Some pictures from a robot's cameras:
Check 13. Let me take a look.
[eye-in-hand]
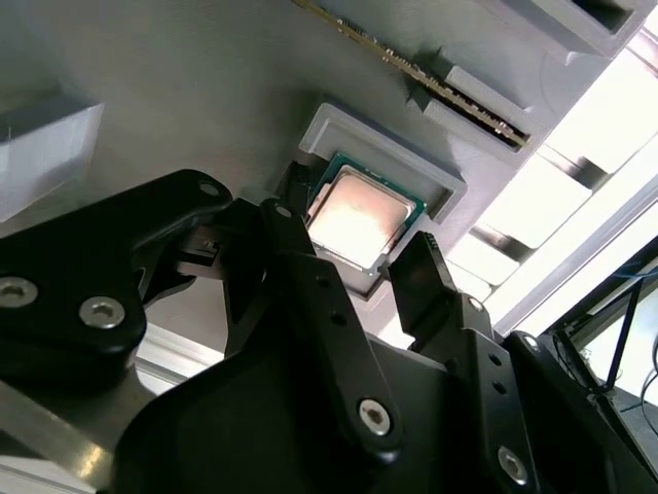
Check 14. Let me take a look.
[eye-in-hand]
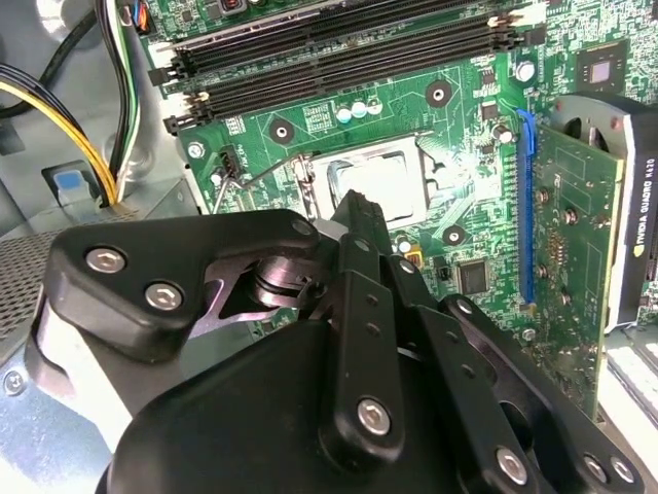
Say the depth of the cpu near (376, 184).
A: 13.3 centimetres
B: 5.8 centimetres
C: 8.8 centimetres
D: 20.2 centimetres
D

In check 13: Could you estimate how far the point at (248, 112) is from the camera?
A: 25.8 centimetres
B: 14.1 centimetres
B

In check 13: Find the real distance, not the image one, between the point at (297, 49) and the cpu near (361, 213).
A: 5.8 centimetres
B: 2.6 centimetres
A

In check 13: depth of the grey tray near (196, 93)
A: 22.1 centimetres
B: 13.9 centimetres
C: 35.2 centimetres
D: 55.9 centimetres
B

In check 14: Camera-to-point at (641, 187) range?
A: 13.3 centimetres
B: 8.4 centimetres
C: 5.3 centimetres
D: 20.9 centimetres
A

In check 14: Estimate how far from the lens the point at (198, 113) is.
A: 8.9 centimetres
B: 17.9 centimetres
B

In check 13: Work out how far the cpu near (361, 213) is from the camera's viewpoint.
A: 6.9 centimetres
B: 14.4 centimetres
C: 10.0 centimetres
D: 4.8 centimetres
B

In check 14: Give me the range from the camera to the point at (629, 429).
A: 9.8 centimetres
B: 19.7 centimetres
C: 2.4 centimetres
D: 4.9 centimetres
B

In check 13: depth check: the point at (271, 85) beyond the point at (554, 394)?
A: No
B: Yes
B

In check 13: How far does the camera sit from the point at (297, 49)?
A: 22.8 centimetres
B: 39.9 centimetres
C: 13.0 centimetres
C

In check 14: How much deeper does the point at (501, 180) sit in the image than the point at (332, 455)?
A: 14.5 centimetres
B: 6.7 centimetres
A

